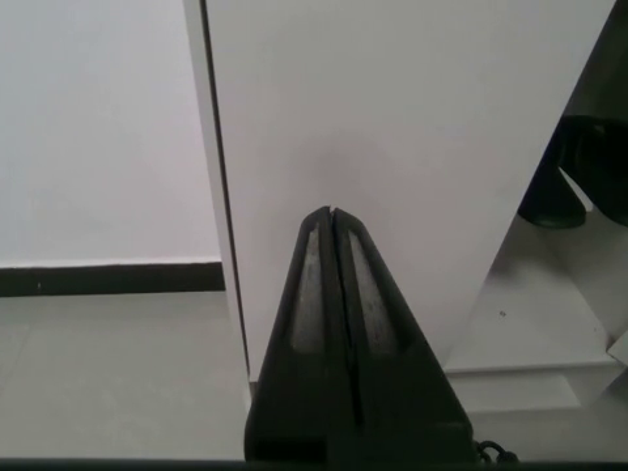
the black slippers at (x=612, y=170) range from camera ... 21.4 inches
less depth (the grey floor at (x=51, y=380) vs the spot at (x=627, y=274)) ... The spot at (x=627, y=274)
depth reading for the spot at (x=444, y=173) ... 14.6 inches
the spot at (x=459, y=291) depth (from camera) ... 18.9 inches
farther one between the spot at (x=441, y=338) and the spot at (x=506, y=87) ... The spot at (x=441, y=338)
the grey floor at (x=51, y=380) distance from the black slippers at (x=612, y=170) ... 36.4 inches
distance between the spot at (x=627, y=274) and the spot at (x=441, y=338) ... 12.1 inches
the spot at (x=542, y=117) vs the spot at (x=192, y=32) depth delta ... 3.0 inches
